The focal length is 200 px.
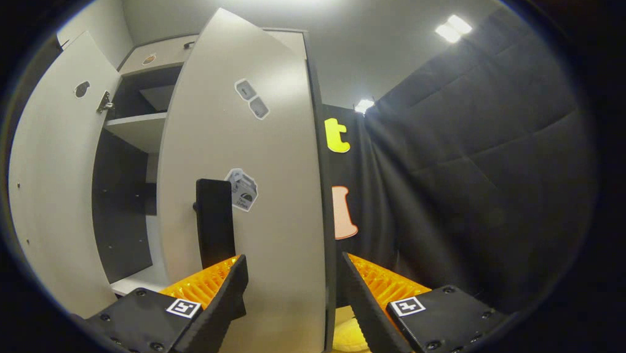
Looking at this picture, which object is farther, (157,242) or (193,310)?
(157,242)

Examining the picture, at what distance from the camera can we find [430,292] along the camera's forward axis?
7.4cm

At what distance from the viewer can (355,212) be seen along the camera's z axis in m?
1.096

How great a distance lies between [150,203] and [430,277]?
53.30 inches

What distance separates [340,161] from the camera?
3.842ft

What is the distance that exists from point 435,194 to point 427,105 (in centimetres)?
54.8

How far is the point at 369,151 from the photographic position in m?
1.280

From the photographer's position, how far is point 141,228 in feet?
1.510

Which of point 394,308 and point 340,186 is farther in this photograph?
point 340,186

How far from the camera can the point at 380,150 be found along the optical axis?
1250 mm

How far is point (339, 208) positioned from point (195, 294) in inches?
39.34

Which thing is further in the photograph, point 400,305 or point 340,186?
point 340,186

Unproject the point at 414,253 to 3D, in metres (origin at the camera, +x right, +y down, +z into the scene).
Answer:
(0.594, 0.498, 0.954)

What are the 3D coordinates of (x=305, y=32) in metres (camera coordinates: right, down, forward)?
(-0.008, -0.465, 0.425)

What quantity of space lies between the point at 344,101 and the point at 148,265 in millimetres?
1727

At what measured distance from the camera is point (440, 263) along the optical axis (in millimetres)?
788

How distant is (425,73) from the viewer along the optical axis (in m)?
0.873
